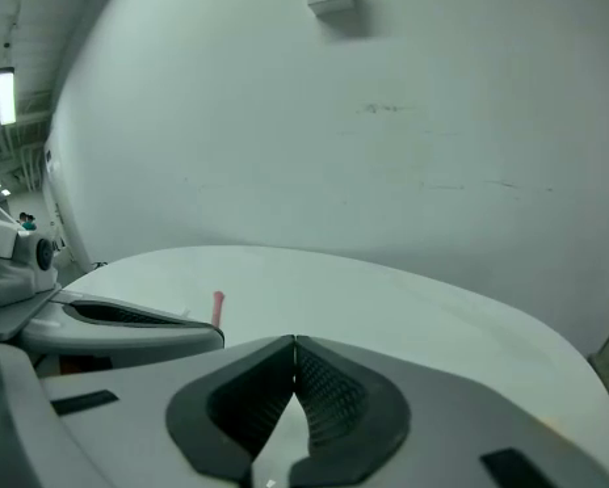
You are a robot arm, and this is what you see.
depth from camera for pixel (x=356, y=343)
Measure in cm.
Around 24.2 centimetres
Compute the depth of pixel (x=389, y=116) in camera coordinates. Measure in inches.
Around 12.7 inches
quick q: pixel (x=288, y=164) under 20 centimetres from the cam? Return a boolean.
False
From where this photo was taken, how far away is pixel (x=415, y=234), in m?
Around 0.389 metres
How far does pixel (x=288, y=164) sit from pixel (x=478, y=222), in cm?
Around 43.0 centimetres
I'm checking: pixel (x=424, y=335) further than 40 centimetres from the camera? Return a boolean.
False
